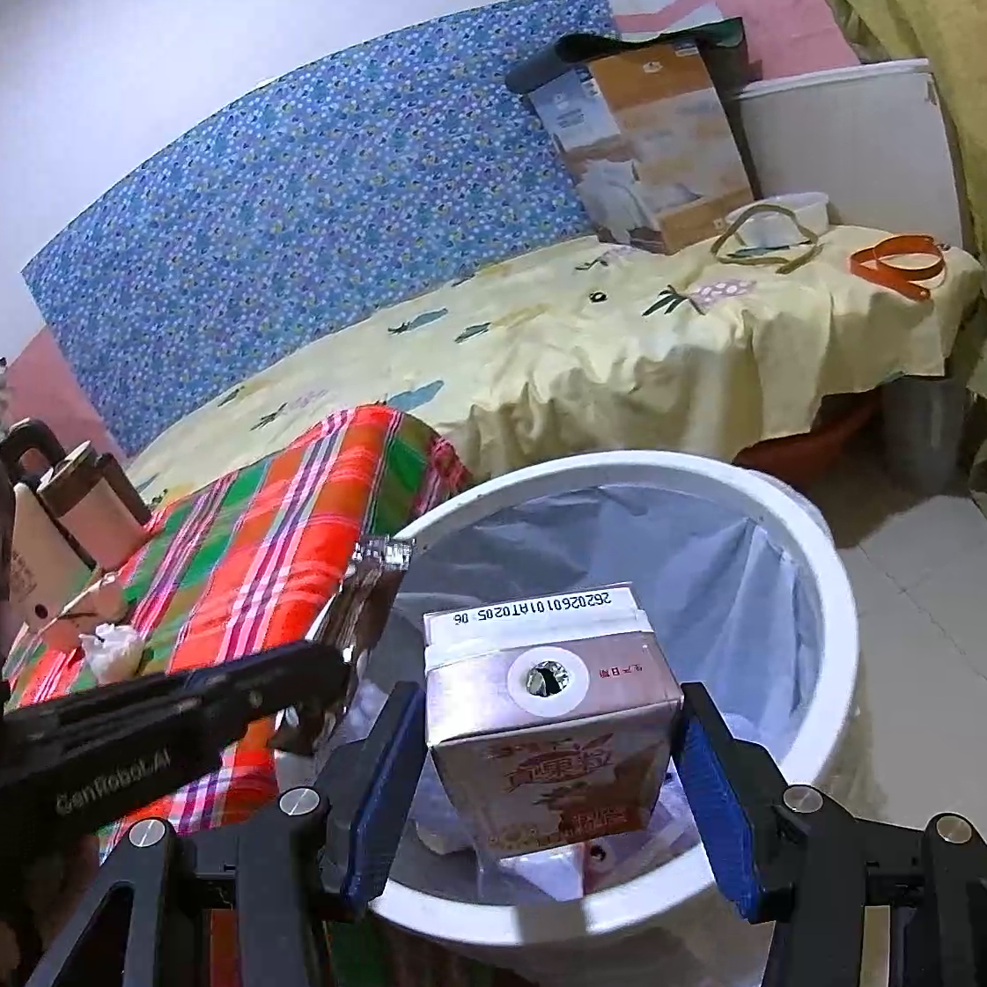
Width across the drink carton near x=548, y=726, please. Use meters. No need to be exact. 0.05 m
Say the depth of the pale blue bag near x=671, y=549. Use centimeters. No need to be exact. 27 cm
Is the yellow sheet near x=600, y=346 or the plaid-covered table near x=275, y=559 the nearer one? the plaid-covered table
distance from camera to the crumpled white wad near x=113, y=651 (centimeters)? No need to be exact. 27 cm
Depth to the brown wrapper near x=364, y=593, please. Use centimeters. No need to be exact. 19 cm
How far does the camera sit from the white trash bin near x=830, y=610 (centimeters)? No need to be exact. 16 cm
